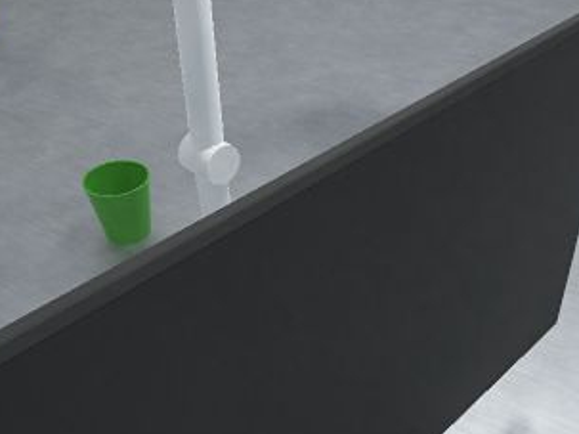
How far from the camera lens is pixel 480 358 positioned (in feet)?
2.066

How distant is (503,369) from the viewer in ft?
2.257

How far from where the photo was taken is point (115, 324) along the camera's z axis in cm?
31.2

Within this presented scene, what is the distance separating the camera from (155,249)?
12.47 inches

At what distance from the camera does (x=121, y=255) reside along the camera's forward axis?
3.490 ft

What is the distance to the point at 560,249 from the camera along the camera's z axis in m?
0.659

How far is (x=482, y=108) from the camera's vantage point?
451 mm
